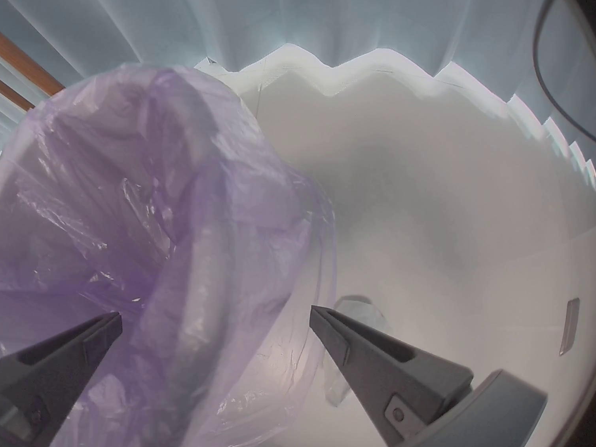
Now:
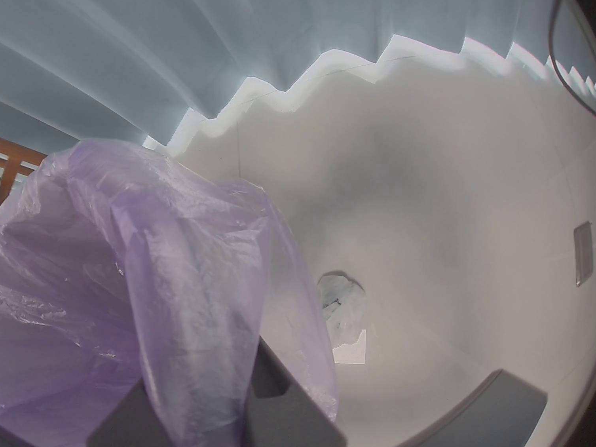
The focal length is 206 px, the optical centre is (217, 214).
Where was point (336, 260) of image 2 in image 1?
[361, 283]
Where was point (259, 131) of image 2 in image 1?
[288, 103]
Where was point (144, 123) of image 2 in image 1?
[147, 55]
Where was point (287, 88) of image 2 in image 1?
[335, 65]
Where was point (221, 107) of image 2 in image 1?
[248, 63]
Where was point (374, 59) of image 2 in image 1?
[432, 74]
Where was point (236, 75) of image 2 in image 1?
[277, 34]
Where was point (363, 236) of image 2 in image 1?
[398, 260]
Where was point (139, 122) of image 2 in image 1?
[143, 52]
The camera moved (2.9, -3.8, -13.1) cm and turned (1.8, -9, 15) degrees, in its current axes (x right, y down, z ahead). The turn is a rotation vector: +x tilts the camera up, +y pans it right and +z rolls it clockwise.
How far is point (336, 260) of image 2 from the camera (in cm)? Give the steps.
Match in image 1: (361, 283)
Lens distortion: too large to triangulate
Depth ≈ 31.8 cm
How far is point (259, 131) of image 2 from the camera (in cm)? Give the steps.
Match in image 1: (288, 103)
Lens distortion: too large to triangulate
Depth ≈ 47.4 cm
